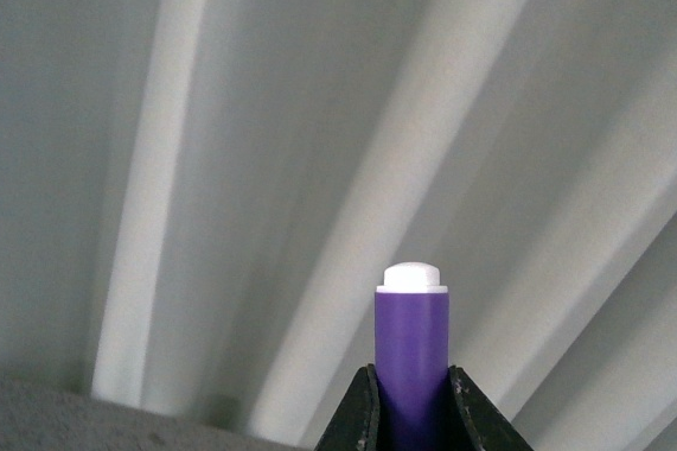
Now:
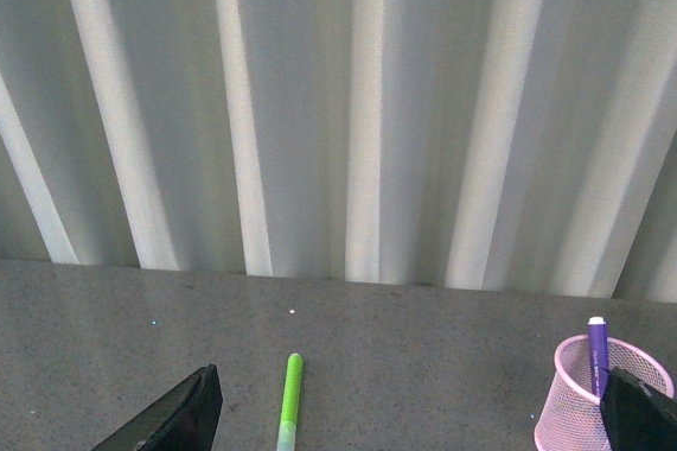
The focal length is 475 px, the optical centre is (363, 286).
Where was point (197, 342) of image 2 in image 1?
out of view
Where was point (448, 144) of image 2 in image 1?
[295, 235]
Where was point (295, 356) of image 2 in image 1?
out of view
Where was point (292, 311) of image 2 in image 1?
out of view
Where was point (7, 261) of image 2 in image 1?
out of view
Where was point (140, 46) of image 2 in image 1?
out of view
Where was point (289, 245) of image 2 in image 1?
out of view
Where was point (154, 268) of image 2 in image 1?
out of view
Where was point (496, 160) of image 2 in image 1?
[358, 286]
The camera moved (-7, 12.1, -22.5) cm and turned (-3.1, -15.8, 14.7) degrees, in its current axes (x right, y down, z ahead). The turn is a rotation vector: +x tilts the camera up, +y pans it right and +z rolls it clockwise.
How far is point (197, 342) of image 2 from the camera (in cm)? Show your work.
In image 1: out of view, so can't triangulate
Estimated depth ≈ 54.9 cm
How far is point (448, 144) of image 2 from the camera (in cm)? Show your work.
In image 1: (295, 235)
Lens distortion: small
Without the rotation = (295, 235) rotated by (3.1, 15.8, -14.7) degrees = (411, 211)
Shift in y = 211 - 144 = 67 px
Pixels from centre = 211 - 286 = -75 px
Depth = (focal length · move down - pixels from centre · move ahead) / shift = (475 · 12.1 - (-75) · (-22.5)) / 67 = (5747.5 - 1687.5) / 67 = 4060 / 67 = 60.6 cm
